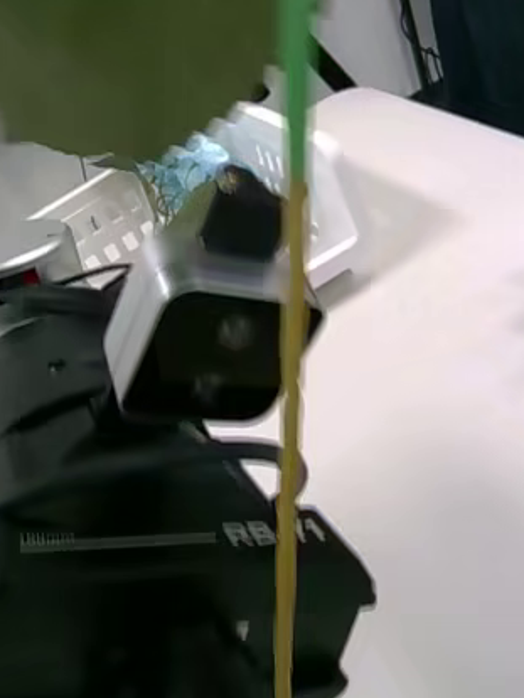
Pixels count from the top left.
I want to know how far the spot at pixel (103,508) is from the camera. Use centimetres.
16.7 cm from the camera.

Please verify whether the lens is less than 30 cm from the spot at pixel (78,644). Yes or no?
yes

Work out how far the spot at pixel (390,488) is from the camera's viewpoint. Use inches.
Maybe 17.2 in.

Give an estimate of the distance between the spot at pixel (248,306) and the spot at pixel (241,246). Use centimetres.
Just about 1.6 cm.

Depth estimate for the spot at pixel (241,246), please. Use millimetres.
Close to 156 mm.

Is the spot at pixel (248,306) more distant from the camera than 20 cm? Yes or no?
no

